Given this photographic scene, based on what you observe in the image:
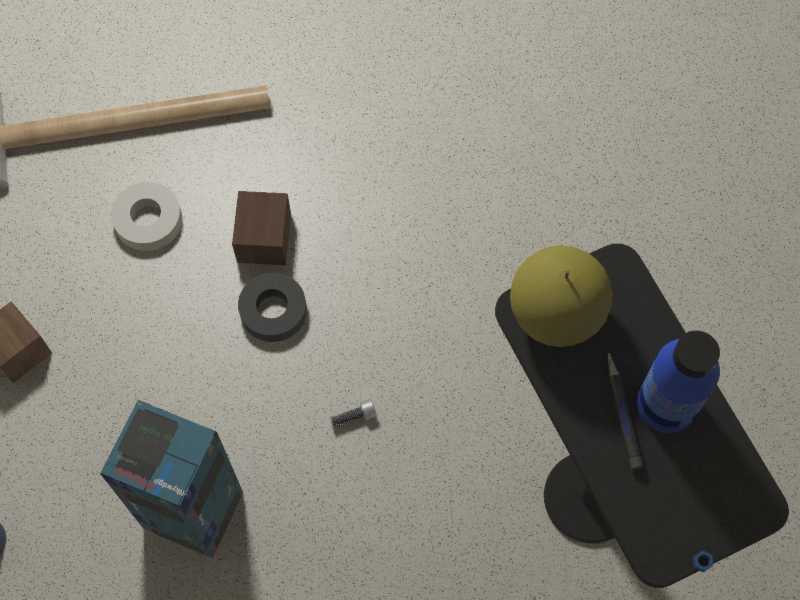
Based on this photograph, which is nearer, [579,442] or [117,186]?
[579,442]

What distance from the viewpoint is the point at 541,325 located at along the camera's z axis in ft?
3.256

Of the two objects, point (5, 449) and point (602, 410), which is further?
point (5, 449)

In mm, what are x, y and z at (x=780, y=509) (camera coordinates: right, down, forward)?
(282, 155, 991)

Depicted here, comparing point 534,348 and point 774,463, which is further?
point 774,463

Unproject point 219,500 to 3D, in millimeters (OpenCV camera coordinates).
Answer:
(-162, 180, 1201)

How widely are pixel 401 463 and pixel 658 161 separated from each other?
429mm

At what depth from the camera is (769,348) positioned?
52.84 inches

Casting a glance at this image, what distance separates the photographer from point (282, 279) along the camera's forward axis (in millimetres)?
1351

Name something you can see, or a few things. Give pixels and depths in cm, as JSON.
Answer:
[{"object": "pen", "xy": [624, 417], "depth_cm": 100.9}]

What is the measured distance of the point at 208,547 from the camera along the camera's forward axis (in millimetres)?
1228

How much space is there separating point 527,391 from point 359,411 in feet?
0.551

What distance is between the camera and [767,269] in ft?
4.513

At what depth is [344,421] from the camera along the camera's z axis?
4.265ft

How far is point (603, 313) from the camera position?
997mm

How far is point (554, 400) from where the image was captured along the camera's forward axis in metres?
1.024

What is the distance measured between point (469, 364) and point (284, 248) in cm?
22.1

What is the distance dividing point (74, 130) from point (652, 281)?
2.196 feet
